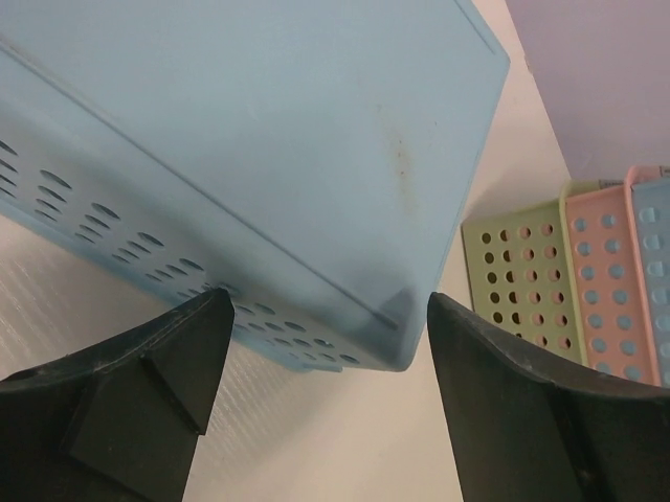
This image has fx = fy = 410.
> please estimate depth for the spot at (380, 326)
14.0 centimetres
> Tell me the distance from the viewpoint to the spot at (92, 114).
9.5 centimetres
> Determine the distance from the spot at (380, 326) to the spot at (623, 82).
42.7 centimetres
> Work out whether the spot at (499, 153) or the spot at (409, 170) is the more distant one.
the spot at (499, 153)
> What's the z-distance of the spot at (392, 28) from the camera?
15.9 centimetres
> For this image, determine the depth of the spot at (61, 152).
9.5 centimetres
